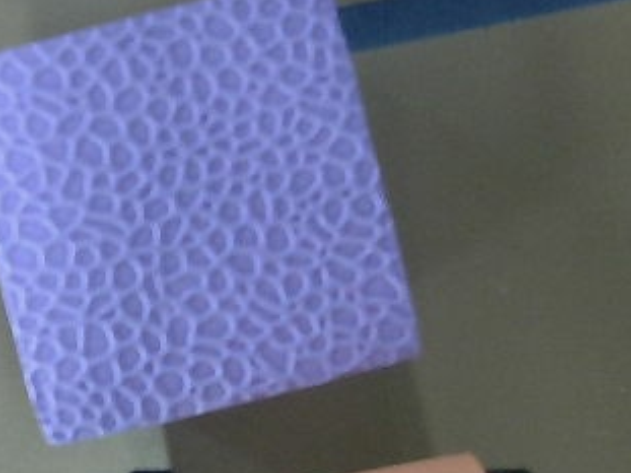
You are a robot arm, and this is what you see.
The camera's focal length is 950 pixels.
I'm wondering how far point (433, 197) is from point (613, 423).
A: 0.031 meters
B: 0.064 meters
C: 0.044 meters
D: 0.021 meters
B: 0.064 meters
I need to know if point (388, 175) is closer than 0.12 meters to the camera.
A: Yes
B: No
B: No
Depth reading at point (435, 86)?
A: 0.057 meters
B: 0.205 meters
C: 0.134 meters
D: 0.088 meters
B: 0.205 meters
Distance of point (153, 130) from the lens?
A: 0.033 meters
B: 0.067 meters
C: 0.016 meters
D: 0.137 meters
D: 0.137 meters
